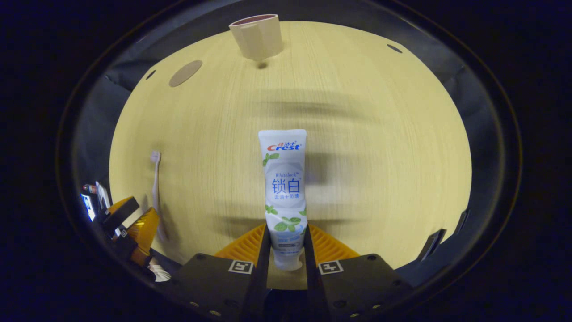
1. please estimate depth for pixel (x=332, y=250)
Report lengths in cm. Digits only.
8.2
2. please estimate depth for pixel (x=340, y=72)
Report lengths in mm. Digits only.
155
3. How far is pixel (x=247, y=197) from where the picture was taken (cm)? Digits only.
14.3
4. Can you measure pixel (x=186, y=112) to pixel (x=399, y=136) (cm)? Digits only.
30.3
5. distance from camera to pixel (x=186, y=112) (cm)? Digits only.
16.4
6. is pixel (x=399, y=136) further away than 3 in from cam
yes
